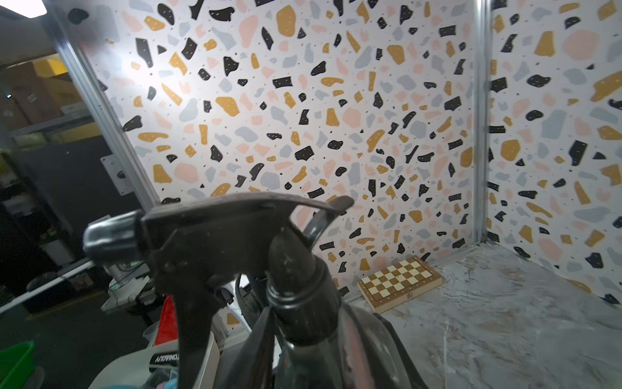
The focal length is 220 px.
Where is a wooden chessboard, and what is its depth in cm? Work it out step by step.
Pixel: (396, 284)
Endpoints: (365, 298), (431, 267)
Apparent size = √((431 − 365)² + (298 − 267)²) = 73 px
Physical size ≈ 24.6 cm
Distance from the camera = focal length × physical size / apparent size = 220 × 24.6 / 73 = 74.1 cm
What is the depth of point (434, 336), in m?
0.574
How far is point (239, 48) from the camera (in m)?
0.559
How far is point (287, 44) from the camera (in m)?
0.579
